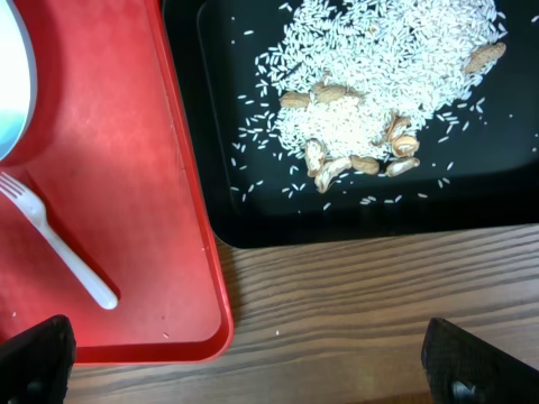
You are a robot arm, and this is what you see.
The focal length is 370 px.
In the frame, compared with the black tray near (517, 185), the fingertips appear lower.
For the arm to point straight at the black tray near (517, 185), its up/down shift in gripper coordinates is 2.7 cm down.
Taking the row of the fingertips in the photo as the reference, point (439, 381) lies below it.
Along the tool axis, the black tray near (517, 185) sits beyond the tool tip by 17.1 cm.
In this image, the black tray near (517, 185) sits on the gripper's right.
